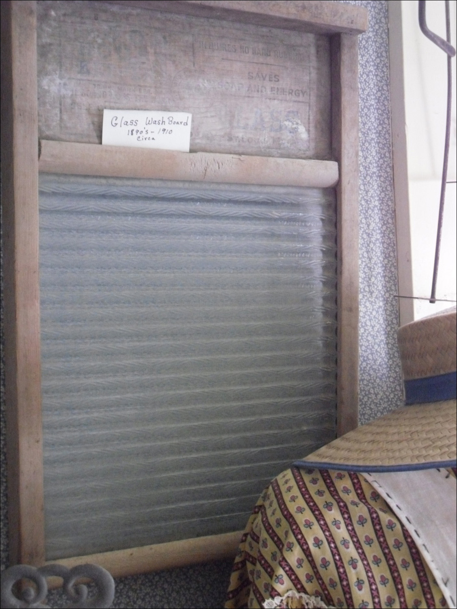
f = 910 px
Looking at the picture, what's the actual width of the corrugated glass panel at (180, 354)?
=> 11.3 in
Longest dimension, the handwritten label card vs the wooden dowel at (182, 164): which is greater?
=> The wooden dowel
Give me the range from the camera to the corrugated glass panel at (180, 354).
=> 34.0 in
